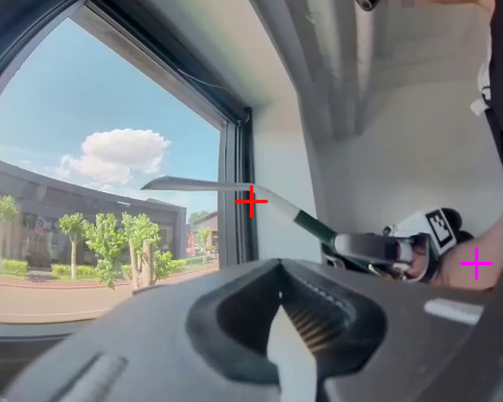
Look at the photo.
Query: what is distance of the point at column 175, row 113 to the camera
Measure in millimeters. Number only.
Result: 590
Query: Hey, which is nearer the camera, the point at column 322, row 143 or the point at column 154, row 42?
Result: point at column 154, row 42
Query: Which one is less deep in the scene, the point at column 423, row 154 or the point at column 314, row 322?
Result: point at column 314, row 322
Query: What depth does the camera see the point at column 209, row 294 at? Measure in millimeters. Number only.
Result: 71
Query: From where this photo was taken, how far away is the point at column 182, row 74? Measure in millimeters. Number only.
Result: 429
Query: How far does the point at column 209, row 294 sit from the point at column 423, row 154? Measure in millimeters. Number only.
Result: 1926
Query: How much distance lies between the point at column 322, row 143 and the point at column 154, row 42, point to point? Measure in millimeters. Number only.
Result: 1640
